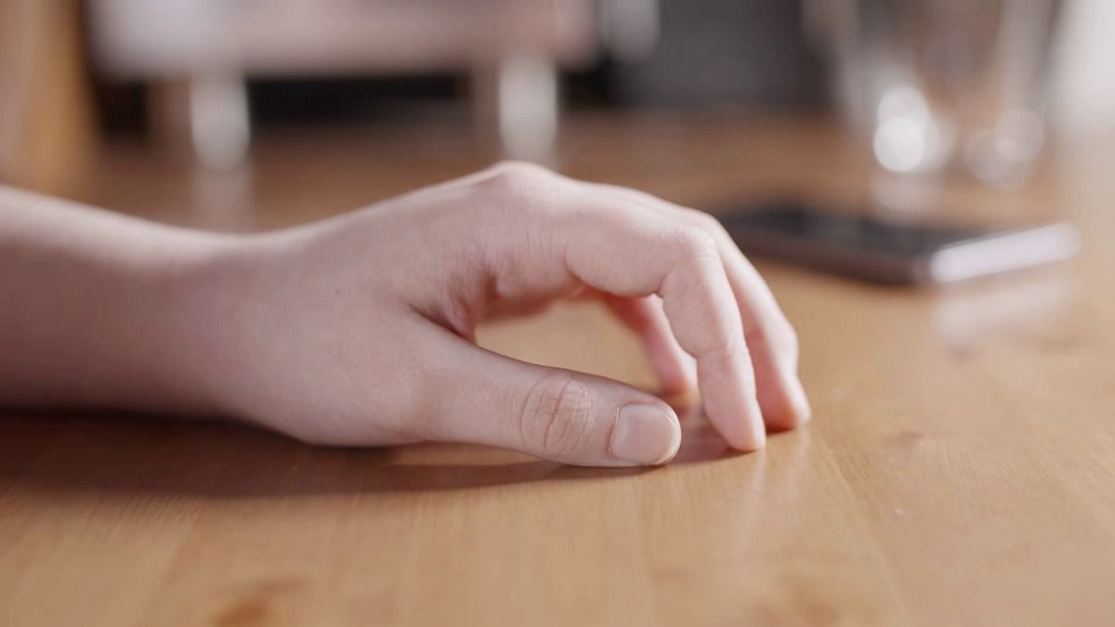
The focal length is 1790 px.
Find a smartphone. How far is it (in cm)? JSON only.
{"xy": [896, 245], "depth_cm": 53.6}
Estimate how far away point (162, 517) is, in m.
0.339
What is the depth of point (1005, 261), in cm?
52.9
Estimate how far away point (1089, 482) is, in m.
0.347
